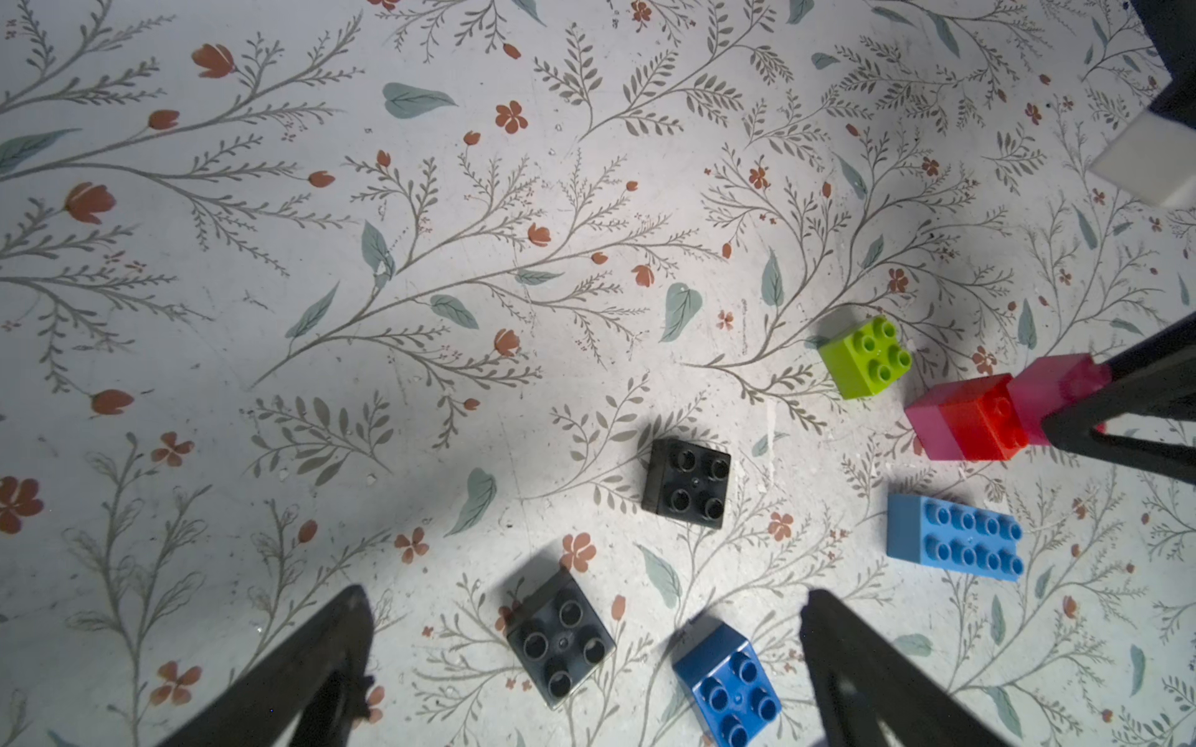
Picture-wise, does getting the light blue brick seen at (940,535) to the pink brick seen at (1061,380) require moving it down or up?
up
Which way does the pink brick seen at (1061,380) need to move, left or right, to be horizontally centred in the photo?
left
Assuming the camera doesn't move, which way should the light blue brick seen at (940,535) be pushed sideways so it sits in the horizontal centre of the image?
left
